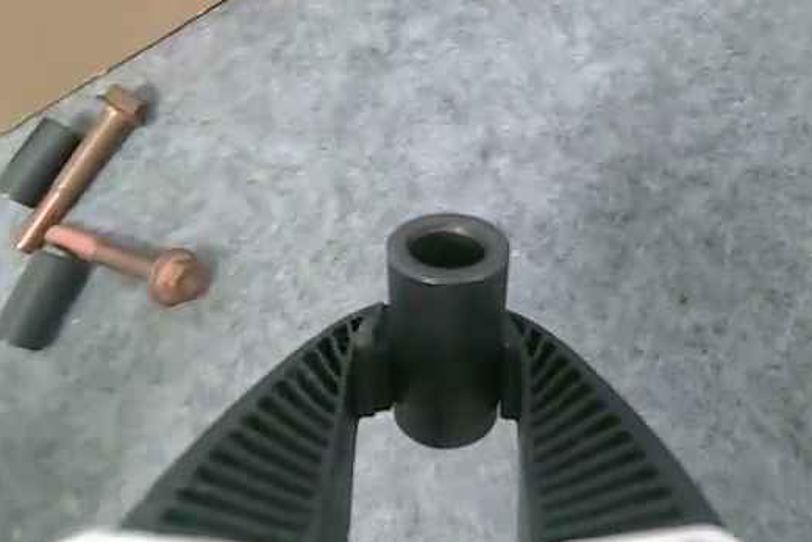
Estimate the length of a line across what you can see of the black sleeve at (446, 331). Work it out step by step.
Real span: about 4.1 cm
Edge pixels: (444, 447), (449, 213)
Apparent span = sqrt((449 - 444)^2 + (447 - 213)^2) = 234 px
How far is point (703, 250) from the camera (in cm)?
21.6
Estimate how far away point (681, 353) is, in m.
0.21
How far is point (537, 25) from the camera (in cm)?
25.7
